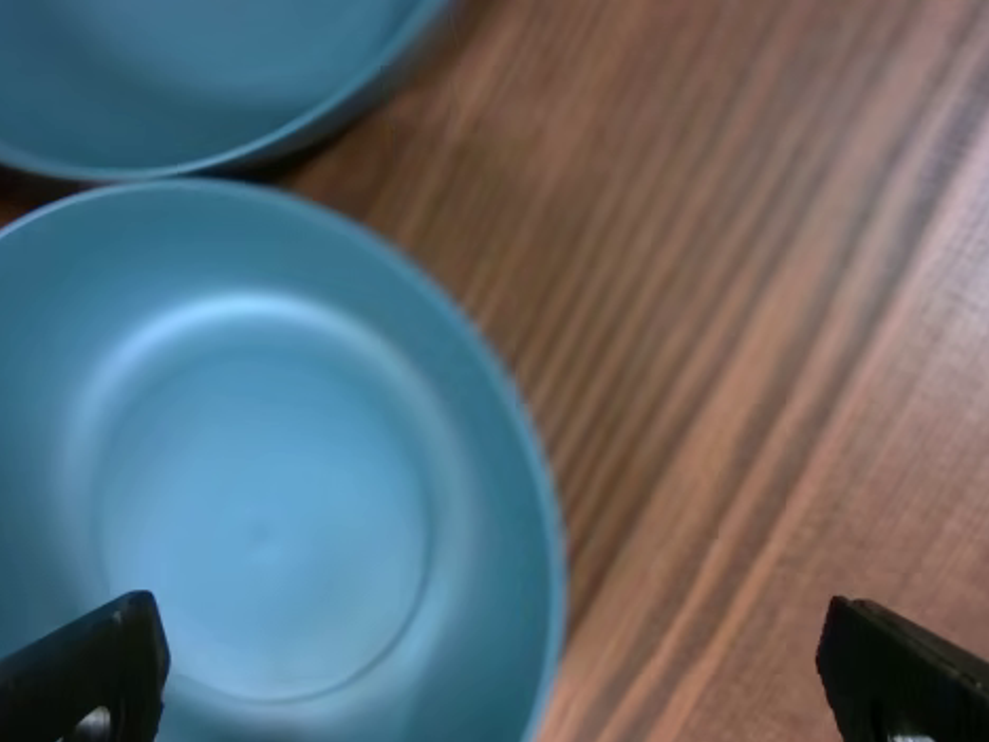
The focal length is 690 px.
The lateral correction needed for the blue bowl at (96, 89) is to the left.
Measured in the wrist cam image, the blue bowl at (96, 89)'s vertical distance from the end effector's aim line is 2.5 inches up.
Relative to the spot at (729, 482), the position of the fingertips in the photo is lower.
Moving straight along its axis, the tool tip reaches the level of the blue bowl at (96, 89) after 6.4 inches.
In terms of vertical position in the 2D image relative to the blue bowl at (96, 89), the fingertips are further down.
